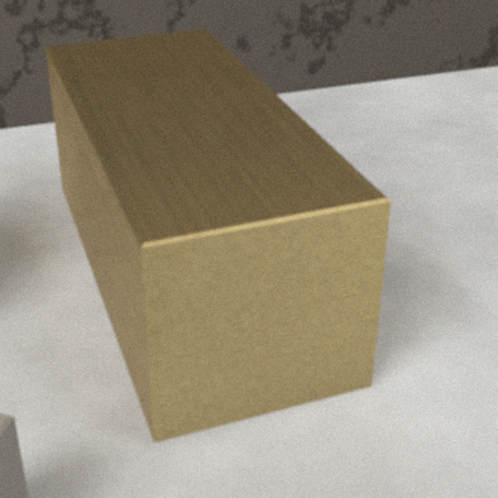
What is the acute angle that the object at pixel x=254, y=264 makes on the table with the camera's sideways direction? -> roughly 69°
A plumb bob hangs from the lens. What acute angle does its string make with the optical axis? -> roughly 57°
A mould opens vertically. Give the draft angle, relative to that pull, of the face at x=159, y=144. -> roughly 90°
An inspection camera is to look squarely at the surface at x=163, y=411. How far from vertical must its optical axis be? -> roughly 90°
